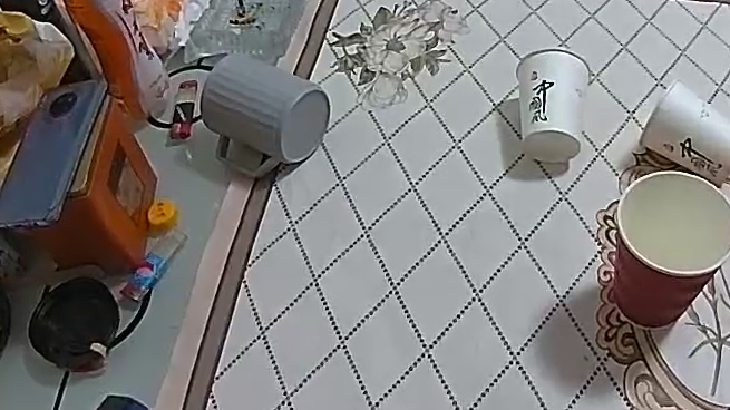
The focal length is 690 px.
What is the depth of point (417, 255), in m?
0.572
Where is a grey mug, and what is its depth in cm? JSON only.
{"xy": [268, 117], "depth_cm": 58.8}
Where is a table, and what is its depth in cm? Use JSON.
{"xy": [429, 338], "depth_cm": 52.5}
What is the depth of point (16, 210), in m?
0.470
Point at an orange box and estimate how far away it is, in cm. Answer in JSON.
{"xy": [95, 193], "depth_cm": 50.4}
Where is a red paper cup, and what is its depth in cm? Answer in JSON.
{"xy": [665, 256], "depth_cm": 43.9}
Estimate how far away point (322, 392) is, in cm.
50.0
